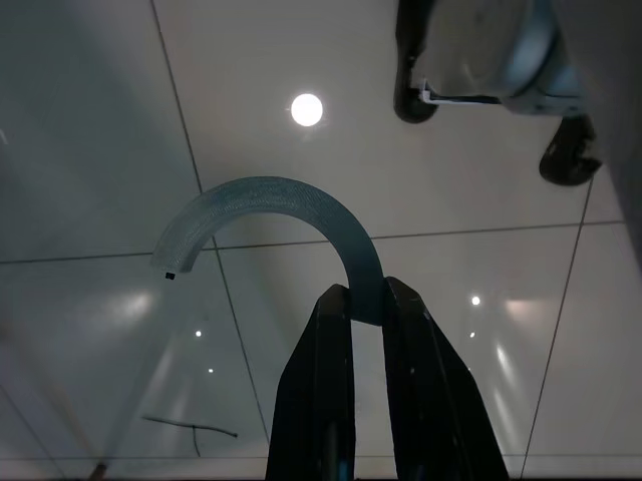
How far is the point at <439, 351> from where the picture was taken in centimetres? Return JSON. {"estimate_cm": 7.8}
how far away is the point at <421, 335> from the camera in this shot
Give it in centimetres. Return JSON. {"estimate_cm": 8.0}
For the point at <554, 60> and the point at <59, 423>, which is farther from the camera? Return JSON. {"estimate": "point at <59, 423>"}
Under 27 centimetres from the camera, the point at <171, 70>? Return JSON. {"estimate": false}
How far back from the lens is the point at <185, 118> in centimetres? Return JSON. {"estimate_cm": 61.3}
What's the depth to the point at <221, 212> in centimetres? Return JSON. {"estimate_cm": 10.3}
